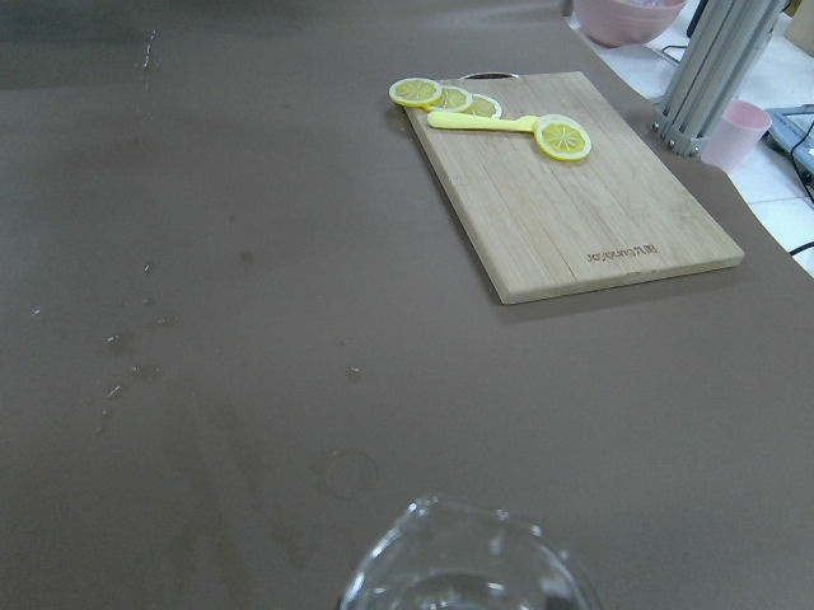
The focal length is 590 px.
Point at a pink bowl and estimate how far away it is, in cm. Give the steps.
Location: (612, 22)
Edges: (580, 23), (670, 23)
Apparent size = 670 - 580 = 90 px
Real size ≈ 14.8 cm
Distance = focal length × real size / apparent size = 590 × 14.8 / 90 = 97.0 cm
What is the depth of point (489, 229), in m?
0.523
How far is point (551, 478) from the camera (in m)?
0.391
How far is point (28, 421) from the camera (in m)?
0.380
